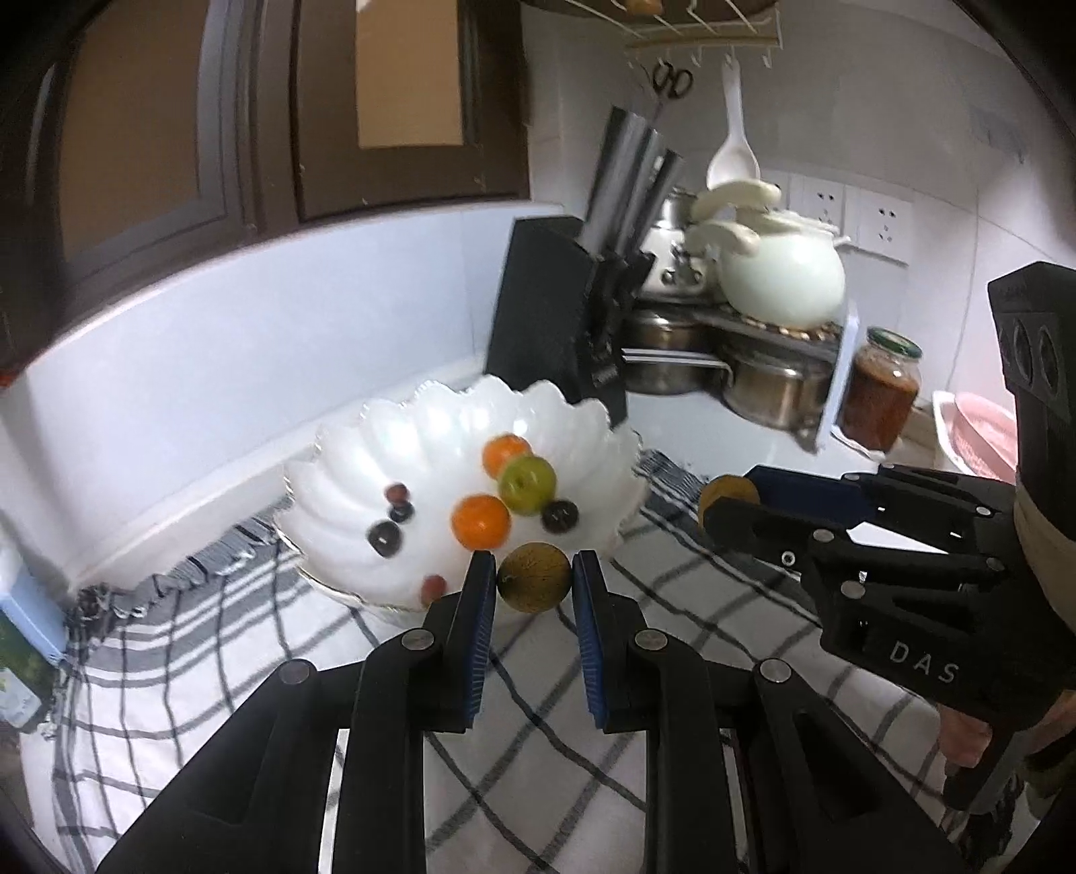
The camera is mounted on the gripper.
Q: Suppose a depth sensor's output is colored so far things are bright and near things are dark. Which of the yellow-brown round fruit at 536,575 or the jar at 883,384 shows up darker?
A: the yellow-brown round fruit
Q: Suppose the image were accidentally flipped top-to-bottom. On which side of centre would the jar at 883,384 then be, left or right?
A: right
Q: To slide the jar at 883,384 away from the yellow-brown round fruit at 536,575, which way should I push it, left or right, from the camera's view?
A: right
